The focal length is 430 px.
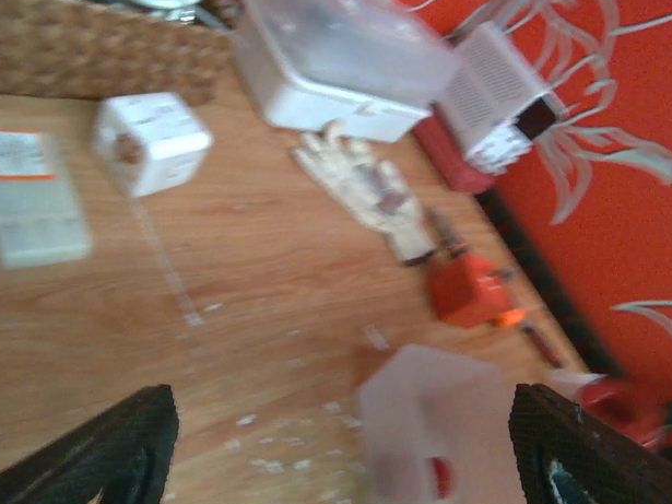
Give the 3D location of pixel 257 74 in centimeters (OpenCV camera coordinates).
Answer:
(-8.9, -20.1, 48.5)

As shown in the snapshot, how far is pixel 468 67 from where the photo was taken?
699 mm

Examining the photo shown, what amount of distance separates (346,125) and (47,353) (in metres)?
0.420

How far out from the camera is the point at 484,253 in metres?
0.639

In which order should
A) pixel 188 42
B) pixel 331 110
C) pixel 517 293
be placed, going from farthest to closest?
pixel 517 293, pixel 331 110, pixel 188 42

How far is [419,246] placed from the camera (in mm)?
521

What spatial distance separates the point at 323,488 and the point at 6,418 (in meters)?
0.191

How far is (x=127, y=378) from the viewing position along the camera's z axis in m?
0.255

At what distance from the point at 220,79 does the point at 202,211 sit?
0.204m

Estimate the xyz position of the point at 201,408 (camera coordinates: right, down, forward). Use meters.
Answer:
(-0.086, 0.100, 0.271)

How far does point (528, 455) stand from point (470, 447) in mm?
303

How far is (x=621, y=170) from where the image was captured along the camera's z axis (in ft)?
2.123

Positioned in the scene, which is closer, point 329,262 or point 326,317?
point 326,317

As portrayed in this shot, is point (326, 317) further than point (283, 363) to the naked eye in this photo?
Yes

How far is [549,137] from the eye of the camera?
28.30 inches

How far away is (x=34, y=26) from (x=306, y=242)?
10.18 inches

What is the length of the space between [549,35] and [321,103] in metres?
0.474

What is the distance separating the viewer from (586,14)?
0.665 meters

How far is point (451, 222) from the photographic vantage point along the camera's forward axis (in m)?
0.628

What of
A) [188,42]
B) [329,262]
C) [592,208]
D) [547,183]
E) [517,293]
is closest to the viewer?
[188,42]

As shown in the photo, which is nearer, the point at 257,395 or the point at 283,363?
the point at 257,395

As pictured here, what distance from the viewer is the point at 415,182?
0.633 metres

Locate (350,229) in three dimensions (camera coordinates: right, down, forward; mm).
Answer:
(16, -25, 473)
